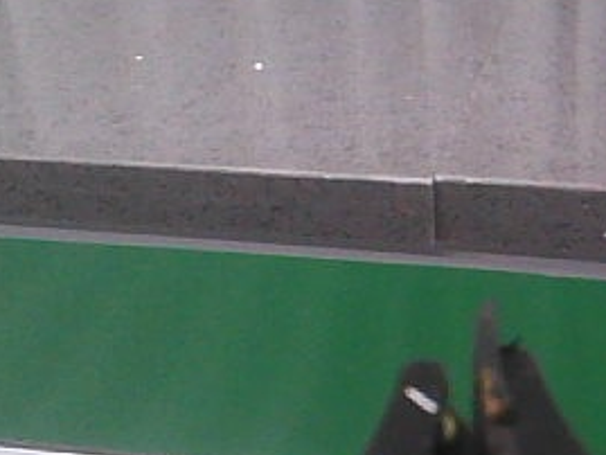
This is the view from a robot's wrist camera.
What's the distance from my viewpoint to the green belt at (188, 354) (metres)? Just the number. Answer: 0.497
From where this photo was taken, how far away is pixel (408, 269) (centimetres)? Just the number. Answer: 53.8
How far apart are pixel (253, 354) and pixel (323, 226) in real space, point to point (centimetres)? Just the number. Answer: 12.7
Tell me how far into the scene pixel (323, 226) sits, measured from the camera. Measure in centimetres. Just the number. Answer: 60.1
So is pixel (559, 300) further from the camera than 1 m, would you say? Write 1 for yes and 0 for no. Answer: 0
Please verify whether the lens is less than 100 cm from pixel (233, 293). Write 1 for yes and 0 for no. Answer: 1
